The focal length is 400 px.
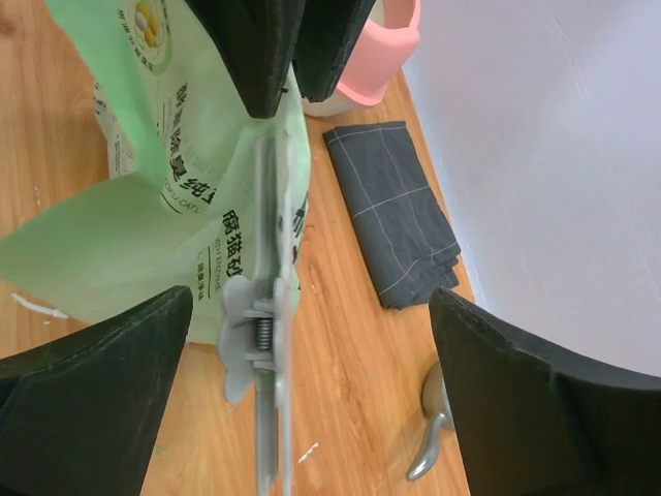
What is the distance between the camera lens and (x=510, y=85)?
632 millimetres

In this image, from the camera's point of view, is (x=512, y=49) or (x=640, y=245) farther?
(x=512, y=49)

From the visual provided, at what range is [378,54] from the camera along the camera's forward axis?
403 mm

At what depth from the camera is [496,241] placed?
664 mm

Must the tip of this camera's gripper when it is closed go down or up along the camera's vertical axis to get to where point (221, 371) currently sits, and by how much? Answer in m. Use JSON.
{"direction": "down", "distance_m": 0.084}

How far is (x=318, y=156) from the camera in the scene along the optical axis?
495 millimetres

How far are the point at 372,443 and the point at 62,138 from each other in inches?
15.64

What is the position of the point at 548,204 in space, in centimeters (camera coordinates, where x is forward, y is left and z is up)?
(60.5, -33.6, 6.3)

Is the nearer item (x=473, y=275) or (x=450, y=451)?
(x=450, y=451)

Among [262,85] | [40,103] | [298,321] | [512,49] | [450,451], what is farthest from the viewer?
[512,49]

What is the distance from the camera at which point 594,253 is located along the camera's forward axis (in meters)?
0.568

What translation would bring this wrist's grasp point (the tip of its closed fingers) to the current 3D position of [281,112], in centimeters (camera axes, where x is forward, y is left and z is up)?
(-1.7, 0.9, 6.3)

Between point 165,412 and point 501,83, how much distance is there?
0.654 metres

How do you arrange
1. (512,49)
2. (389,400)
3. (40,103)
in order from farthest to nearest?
(512,49) → (389,400) → (40,103)

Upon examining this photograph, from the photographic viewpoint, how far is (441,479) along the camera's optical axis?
1.572 feet

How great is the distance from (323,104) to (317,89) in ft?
1.095

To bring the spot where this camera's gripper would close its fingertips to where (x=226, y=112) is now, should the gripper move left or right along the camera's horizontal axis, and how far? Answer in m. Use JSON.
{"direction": "left", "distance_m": 0.033}

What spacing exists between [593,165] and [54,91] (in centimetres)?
63.9

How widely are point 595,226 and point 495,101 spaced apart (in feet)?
0.815

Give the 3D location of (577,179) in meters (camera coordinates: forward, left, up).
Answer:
(0.576, -0.363, 0.096)

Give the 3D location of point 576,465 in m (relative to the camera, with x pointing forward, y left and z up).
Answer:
(0.066, -0.042, -0.037)

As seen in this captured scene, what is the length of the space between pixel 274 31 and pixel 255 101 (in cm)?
2.8

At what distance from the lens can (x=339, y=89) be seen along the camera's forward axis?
16.57 inches

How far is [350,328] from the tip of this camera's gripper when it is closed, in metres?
0.309

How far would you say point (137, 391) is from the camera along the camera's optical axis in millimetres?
109

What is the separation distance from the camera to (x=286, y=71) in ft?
0.394

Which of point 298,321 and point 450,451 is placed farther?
point 450,451
